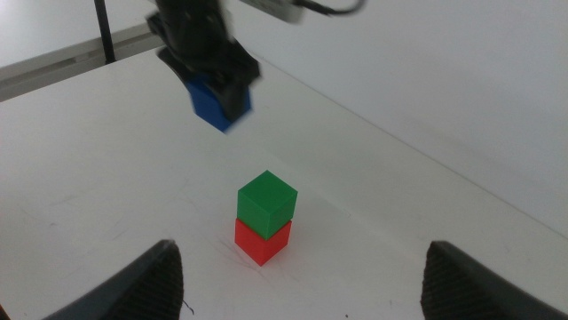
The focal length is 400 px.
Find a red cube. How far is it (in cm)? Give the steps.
Pixel: (261, 249)
Edge pixels: (235, 241), (287, 243)
Span in pixels = √((287 - 235)² + (243 - 241)²) = 52 px
Actual span ≈ 6.8 cm
Distance from the camera = focal length · actual span / span in pixels = 400 · 6.8 / 52 = 52.3 cm
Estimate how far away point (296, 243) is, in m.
0.551
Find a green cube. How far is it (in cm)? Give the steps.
Pixel: (267, 196)
Edge pixels: (248, 225), (283, 181)
Span in pixels = √((283 - 248)² + (225 - 181)²) = 56 px
Actual span ≈ 6.8 cm
Distance from the camera = focal length · actual span / span in pixels = 400 · 6.8 / 56 = 48.6 cm
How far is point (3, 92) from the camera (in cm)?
72.6
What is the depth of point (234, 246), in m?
0.533
